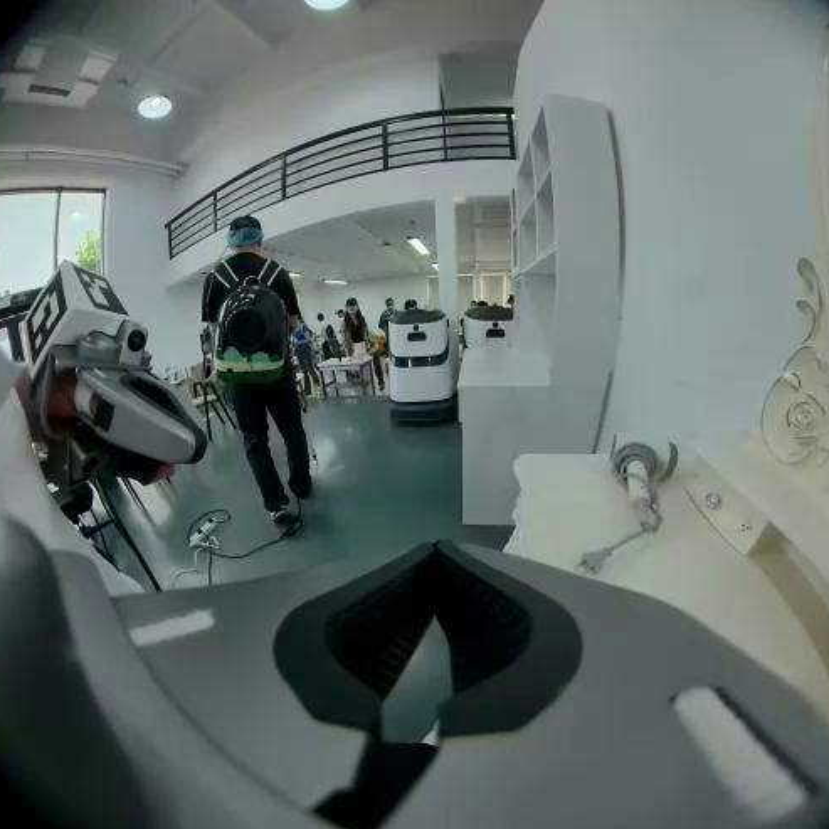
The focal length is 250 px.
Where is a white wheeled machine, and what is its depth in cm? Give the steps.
Pixel: (422, 364)
Endpoints: (422, 310), (422, 422)
Size in the image = 422 - 310 = 112 px
Actual size: about 104.4 cm
Distance = focal length * actual size / size in the image = 250 * 104.4 / 112 = 233.0 cm
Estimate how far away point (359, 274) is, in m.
4.036
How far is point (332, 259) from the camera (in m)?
3.940
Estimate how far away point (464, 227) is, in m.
3.333
